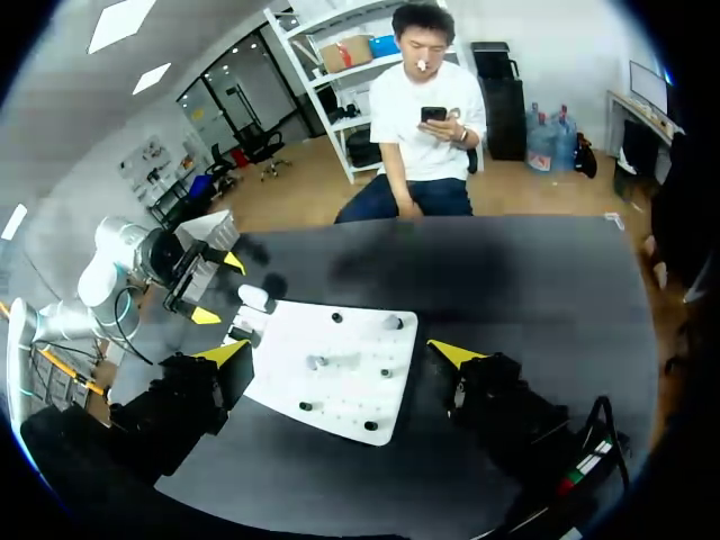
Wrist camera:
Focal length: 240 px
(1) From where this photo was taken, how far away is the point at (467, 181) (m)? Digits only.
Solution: 1.553
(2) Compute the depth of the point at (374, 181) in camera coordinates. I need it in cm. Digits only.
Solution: 100.1
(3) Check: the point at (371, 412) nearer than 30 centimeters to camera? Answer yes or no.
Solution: Yes.
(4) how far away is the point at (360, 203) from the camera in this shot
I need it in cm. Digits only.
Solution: 94.0
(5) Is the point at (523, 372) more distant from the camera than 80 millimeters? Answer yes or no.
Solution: Yes.
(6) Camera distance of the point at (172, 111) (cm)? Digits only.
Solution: 319.6
